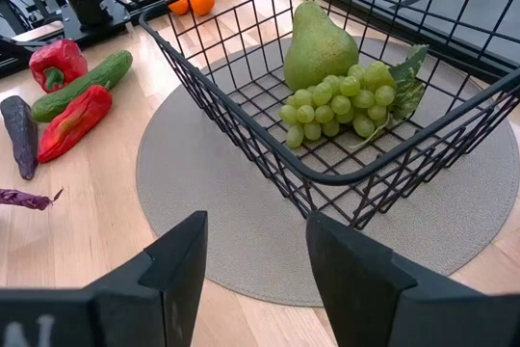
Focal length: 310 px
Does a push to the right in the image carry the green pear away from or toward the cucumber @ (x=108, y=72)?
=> Away from.
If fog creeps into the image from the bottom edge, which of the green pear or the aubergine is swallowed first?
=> The aubergine.
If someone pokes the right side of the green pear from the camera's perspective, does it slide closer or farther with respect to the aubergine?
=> Closer.
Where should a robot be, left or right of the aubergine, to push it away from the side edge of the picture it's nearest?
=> Left.
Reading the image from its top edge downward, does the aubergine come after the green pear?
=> Yes.
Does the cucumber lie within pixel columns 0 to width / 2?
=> Yes.
